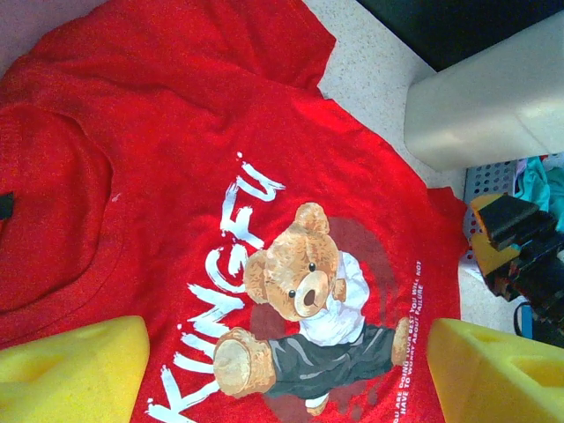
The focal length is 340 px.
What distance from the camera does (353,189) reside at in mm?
428

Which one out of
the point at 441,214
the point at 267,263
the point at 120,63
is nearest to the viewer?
the point at 120,63

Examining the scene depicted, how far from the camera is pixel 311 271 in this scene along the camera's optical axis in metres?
0.38

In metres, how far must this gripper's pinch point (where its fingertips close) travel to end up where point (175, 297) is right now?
0.22

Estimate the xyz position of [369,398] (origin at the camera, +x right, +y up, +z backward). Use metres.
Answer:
(0.105, -0.225, -0.407)

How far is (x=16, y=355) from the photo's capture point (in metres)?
0.07

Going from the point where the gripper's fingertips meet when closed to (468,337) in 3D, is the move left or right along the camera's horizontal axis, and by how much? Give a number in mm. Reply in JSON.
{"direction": "right", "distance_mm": 41}

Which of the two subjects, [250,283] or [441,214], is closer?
[250,283]

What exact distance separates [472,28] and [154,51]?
0.47 metres

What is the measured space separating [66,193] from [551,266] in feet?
1.54

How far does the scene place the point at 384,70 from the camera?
0.50m

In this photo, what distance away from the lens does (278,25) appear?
0.38 m

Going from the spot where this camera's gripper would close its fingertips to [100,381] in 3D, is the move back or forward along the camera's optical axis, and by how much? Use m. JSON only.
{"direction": "back", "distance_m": 0.021}

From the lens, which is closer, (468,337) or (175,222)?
(468,337)

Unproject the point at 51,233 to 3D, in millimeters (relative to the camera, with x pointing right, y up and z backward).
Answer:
(-160, -16, -236)

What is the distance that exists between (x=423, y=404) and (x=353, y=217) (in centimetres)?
28.1

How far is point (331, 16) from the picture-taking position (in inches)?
17.42

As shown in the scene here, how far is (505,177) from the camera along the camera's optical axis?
0.54 metres

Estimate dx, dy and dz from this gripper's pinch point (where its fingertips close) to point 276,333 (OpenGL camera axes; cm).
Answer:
(-0.7, -8.8, -24.8)

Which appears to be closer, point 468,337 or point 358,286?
point 468,337

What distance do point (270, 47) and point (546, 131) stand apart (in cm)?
33.0

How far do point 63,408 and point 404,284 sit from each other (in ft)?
1.51

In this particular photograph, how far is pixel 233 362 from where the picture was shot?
0.31 metres

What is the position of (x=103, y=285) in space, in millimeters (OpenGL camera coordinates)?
(-133, -55, -254)

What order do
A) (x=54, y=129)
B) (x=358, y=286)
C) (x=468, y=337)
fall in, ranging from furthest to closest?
1. (x=358, y=286)
2. (x=54, y=129)
3. (x=468, y=337)

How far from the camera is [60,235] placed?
9.43 inches

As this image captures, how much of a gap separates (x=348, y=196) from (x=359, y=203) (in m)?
0.02
